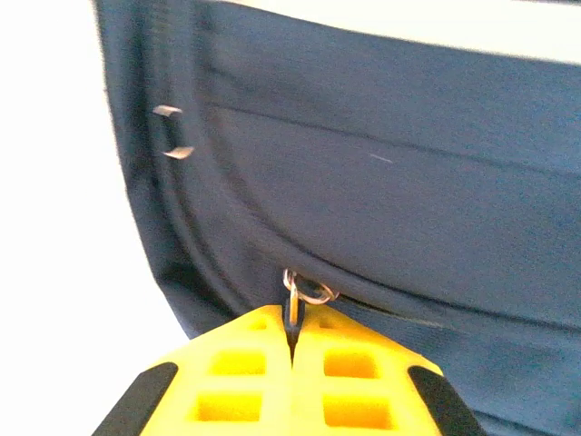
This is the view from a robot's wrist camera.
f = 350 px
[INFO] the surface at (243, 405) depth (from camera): 6.0 cm
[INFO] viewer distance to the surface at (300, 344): 7.2 cm
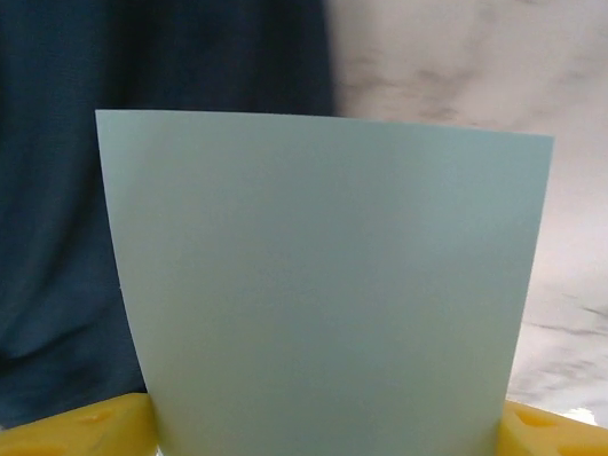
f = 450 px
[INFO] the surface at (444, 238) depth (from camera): 7.4 cm
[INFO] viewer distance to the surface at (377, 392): 8.1 cm
